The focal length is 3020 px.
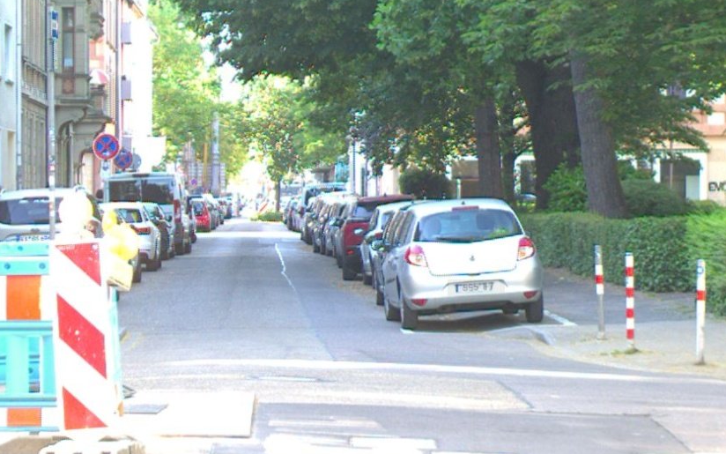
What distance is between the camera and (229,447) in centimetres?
1731

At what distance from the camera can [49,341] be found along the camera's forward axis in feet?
55.4

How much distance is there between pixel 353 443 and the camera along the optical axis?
18.1 m

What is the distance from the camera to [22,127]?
74.9 m

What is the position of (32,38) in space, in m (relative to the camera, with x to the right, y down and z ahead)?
(-8.26, -4.66, 75.18)

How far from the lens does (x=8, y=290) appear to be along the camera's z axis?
16.9 metres

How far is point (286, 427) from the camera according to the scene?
18723 mm

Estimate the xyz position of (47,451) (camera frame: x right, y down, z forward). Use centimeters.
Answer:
(-176, 124, 1673)

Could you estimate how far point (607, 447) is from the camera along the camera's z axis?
1823 cm

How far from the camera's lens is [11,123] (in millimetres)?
71252

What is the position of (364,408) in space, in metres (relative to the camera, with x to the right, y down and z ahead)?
(0.01, 1.20, 20.07)

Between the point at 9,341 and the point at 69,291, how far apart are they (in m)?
0.44

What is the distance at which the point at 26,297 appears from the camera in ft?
55.4
